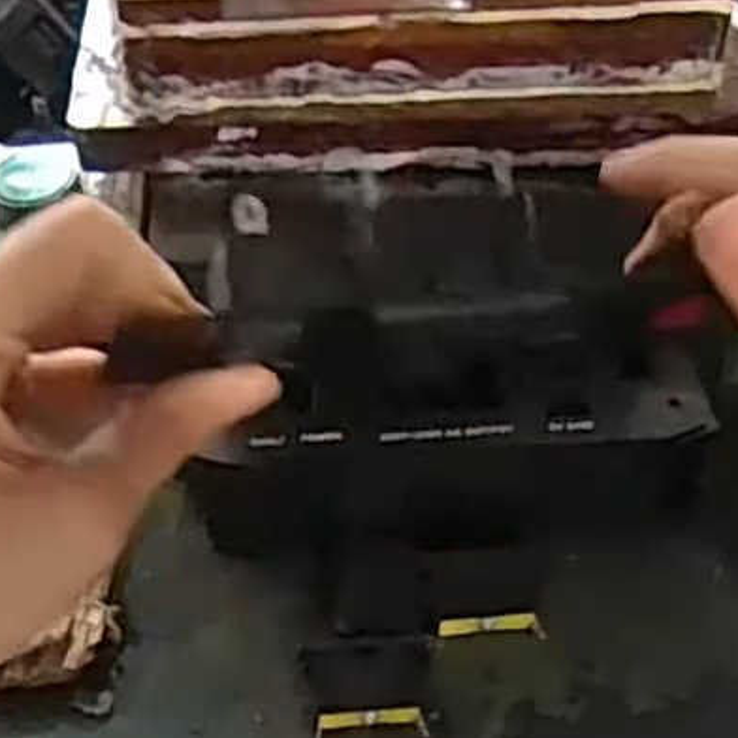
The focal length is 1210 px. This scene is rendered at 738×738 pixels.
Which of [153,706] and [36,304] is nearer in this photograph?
[36,304]

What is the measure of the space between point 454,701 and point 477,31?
192 millimetres

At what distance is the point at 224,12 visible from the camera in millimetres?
354

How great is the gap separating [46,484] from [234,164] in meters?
0.164

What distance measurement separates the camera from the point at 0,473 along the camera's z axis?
0.233 meters

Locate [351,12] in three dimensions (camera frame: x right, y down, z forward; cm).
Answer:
(-0.6, -10.2, 36.2)

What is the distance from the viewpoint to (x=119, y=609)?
34.4 cm

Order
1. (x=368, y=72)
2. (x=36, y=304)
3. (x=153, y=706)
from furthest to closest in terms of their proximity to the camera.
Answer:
(x=368, y=72) > (x=153, y=706) > (x=36, y=304)

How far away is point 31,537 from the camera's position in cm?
23.9

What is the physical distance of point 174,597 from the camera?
354mm

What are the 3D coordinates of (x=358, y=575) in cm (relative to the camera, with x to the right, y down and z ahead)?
(-0.3, 5.8, 33.9)

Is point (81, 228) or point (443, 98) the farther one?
point (443, 98)

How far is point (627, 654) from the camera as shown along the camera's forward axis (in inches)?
13.33

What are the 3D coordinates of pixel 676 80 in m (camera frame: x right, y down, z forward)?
(0.091, -0.085, 0.375)

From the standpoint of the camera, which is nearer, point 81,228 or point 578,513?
point 81,228

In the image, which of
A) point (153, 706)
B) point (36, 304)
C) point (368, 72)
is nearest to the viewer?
point (36, 304)

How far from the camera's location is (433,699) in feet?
1.073

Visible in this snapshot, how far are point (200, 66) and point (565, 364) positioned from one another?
0.137m

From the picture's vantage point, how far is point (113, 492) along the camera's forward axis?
0.812ft

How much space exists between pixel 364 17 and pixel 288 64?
0.084ft

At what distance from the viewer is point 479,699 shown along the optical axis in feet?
1.078

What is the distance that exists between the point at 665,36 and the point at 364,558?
17.5 cm

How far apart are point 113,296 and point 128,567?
0.142 metres
